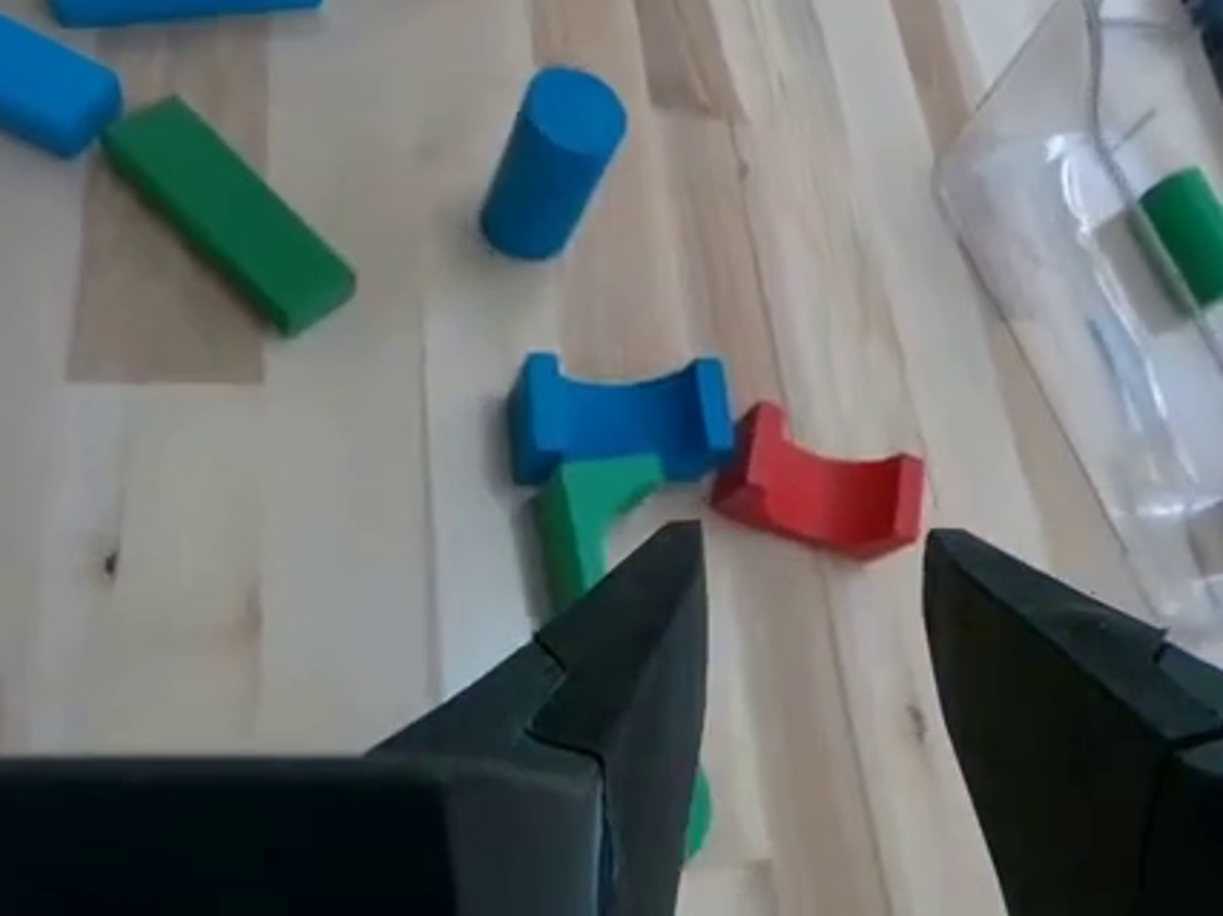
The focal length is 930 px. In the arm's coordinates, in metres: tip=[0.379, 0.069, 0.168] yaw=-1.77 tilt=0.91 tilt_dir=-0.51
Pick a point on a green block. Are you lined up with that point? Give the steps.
Green block: pixel (170, 156)
Going straight down, the gripper lands at: (548, 747)
Gap right in the image ≈ -0.127 m
Gap up in the image ≈ 0.145 m
Image right, in the arm's axes = (cos(yaw), sin(yaw)) = (cos(-1.77), sin(-1.77)) = (-0.198, -0.980)
Image up, in the arm's axes = (-sin(yaw), cos(yaw)) = (0.980, -0.198)
Move = gap right · image right + gap up · image up = -0.127 · (-0.198, -0.980) + 0.145 · (0.980, -0.198) = (0.167, 0.096) m
New position = tip + move = (0.379, 0.069) + (0.167, 0.096) = (0.546, 0.165) m
Length of the move = √(0.167² + 0.096²) = 0.193 m
Lined up (within 0.02 m)? 0.193 ≥ 0.02, so no
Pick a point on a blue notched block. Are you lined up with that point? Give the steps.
Blue notched block: pixel (572, 417)
Going straight down, the gripper lands at: (548, 747)
Gap right in the image ≈ -0.006 m, after correcting for the viewing angle (in raw pixels, the point is right of the landing spot)
Gap up in the image ≈ 0.092 m
Image right, in the arm's axes = (cos(yaw), sin(yaw)) = (cos(-1.77), sin(-1.77)) = (-0.198, -0.980)
Image up, in the arm's axes = (-sin(yaw), cos(yaw)) = (0.980, -0.198)
Move = gap right · image right + gap up · image up = -0.006 · (-0.198, -0.980) + 0.092 · (0.980, -0.198) = (0.091, -0.012) m
New position = tip + move = (0.379, 0.069) + (0.091, -0.012) = (0.470, 0.057) m
Length of the move = √(0.091² + (-0.012)²) = 0.092 m
Lined up (within 0.02 m)? 0.092 ≥ 0.02, so no
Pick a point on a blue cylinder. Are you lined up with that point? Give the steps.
Blue cylinder: pixel (572, 116)
Going straight down, the gripper lands at: (548, 747)
Gap right in the image ≈ -0.025 m, after correcting for the viewing angle (in raw pixels, the point is right of the landing spot)
Gap up in the image ≈ 0.157 m
Image right, in the arm's axes = (cos(yaw), sin(yaw)) = (cos(-1.77), sin(-1.77)) = (-0.198, -0.980)
Image up, in the arm's axes = (-sin(yaw), cos(yaw)) = (0.980, -0.198)
Move = gap right · image right + gap up · image up = -0.025 · (-0.198, -0.980) + 0.157 · (0.980, -0.198) = (0.159, -0.007) m
New position = tip + move = (0.379, 0.069) + (0.159, -0.007) = (0.538, 0.062) m
Length of the move = √(0.159² + (-0.007)²) = 0.159 m
Lined up (within 0.02 m)? 0.159 ≥ 0.02, so no
